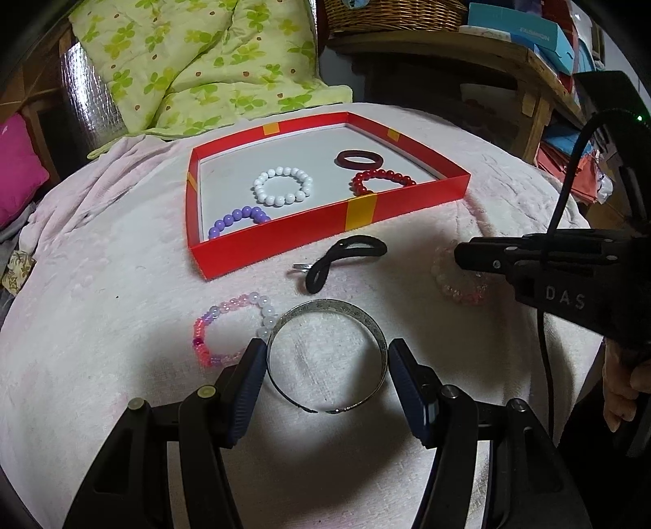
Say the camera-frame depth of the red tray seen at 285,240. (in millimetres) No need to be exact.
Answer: ~175mm
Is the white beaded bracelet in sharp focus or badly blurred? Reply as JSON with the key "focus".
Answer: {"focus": "sharp"}
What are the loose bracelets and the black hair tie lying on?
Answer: A whitish cloth
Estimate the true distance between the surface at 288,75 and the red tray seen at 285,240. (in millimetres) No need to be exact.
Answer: ~802mm
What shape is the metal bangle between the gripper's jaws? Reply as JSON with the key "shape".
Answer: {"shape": "round ring"}
